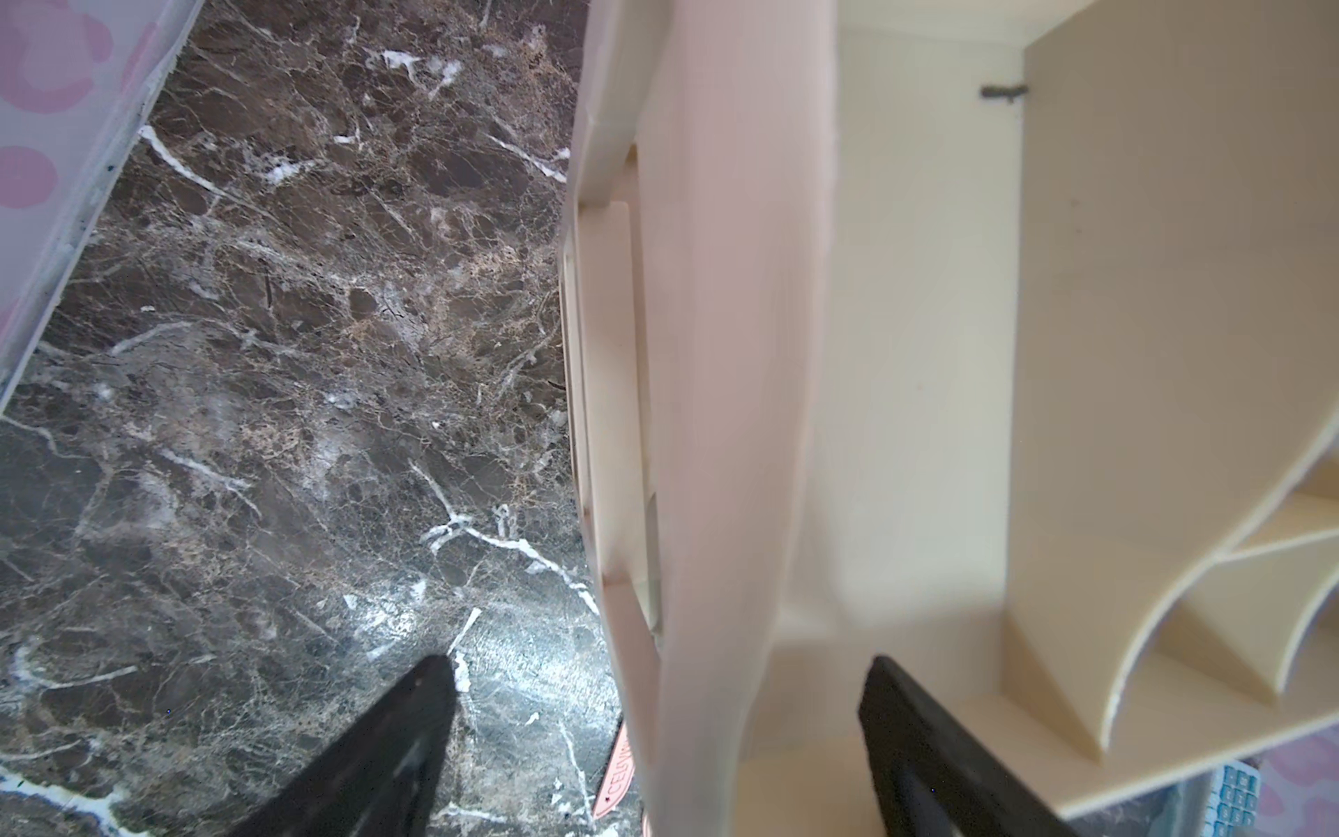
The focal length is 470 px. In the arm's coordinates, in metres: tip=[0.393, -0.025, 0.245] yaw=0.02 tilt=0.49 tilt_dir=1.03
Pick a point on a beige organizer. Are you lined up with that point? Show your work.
Beige organizer: pixel (950, 333)
Where the gripper would land: (561, 475)
Gap right in the image ≈ 0.075 m
Gap up in the image ≈ 0.069 m
Image right, in the arm's axes = (cos(yaw), sin(yaw)) = (cos(0.02), sin(0.02)) = (1.000, 0.020)
Image up, in the arm's axes = (-sin(yaw), cos(yaw)) = (-0.020, 1.000)
Move = gap right × image right + gap up × image up = 0.075 × (1.000, 0.020) + 0.069 × (-0.020, 1.000) = (0.074, 0.071) m
Goal = tip + move = (0.393, -0.025) + (0.074, 0.071) = (0.467, 0.046) m
Length of the move = √(0.074² + 0.071²) = 0.103 m
Lined up (within 0.02 m)? 0.103 ≥ 0.02, so no
